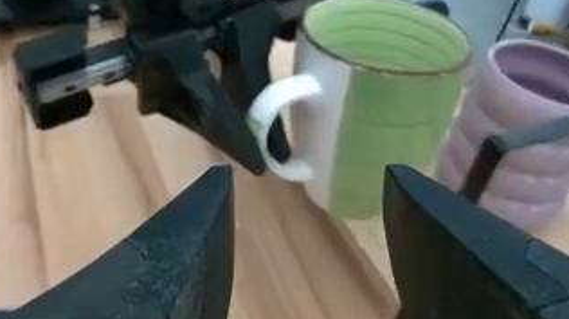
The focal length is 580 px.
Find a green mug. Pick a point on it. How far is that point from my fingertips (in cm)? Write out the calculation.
Where the fingertips would meet: pixel (317, 185), depth ≈ 10.9 cm
Green mug: pixel (382, 110), depth ≈ 26.6 cm
Forward = object depth − fingertip depth = 26.6 − 10.9 = 15.7 cm
Right of the fingertips ≈ 4.5 cm
Down from the fingertips ≈ -0.7 cm
Distance = √(forward² + right² + down²) = √(15.7² + 4.5² + (-0.7)²) = 16.3 cm
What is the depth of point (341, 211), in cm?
31.4
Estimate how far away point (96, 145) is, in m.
0.472
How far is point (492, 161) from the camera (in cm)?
25.2
